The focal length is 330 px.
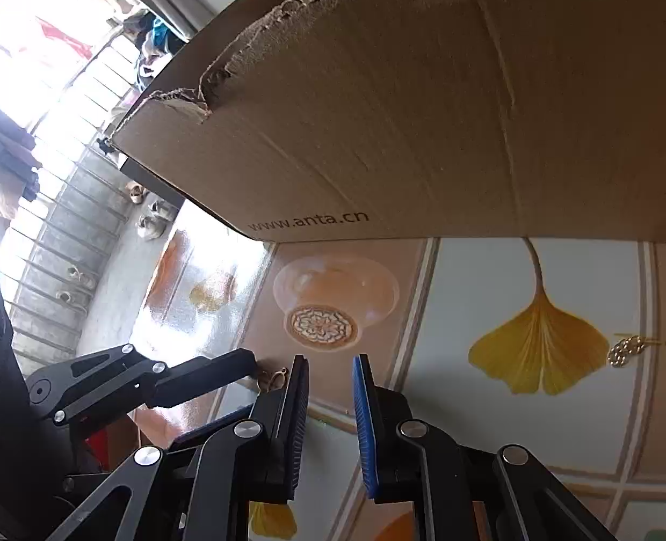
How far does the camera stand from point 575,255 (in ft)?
0.375

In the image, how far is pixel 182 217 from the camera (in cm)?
32.2

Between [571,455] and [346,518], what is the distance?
101 mm

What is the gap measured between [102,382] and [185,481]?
146 mm

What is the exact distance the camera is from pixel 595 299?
0.103 meters

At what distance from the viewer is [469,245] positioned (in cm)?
14.4

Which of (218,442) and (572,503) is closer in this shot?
(572,503)

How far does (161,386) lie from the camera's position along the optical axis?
15.9 cm

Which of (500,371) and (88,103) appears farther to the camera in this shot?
(88,103)

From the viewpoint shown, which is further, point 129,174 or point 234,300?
point 129,174

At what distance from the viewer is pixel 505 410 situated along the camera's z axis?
0.108 meters

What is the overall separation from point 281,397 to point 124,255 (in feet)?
6.677

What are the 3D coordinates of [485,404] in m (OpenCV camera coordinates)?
(0.061, 0.053, 0.113)

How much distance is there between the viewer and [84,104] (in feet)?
4.988

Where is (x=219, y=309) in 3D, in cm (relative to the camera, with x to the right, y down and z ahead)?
(-8.0, 2.7, 22.4)

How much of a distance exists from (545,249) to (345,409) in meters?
0.118

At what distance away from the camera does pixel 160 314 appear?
26.9cm

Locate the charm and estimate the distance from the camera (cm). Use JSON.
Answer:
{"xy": [273, 377], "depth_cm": 17.4}
